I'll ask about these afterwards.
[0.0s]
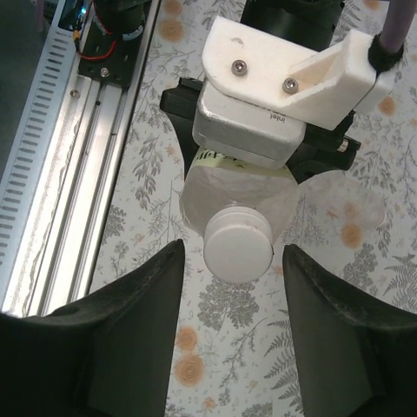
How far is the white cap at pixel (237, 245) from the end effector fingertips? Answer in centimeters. Approximately 1.0 cm
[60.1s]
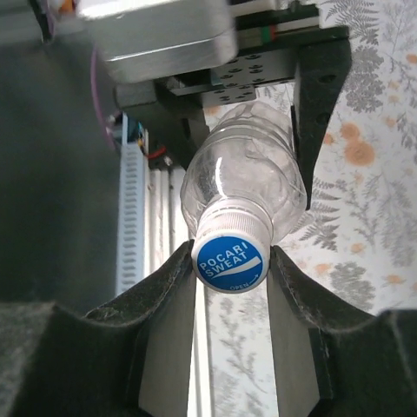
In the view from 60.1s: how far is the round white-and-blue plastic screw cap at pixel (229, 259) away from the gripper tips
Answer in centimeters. Approximately 2.0 cm
